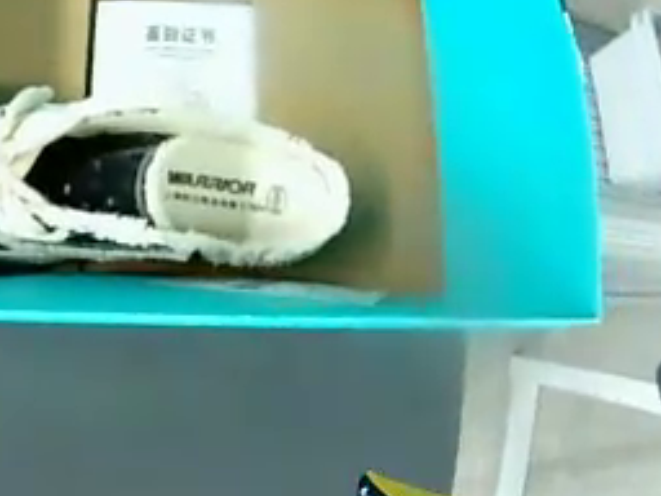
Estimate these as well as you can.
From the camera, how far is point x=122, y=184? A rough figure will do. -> approx. 25 cm
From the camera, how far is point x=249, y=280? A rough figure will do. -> approx. 33 cm
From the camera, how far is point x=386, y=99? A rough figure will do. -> approx. 38 cm
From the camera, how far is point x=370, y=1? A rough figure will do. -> approx. 39 cm
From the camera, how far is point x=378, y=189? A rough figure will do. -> approx. 38 cm
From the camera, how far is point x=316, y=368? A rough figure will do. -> approx. 36 cm
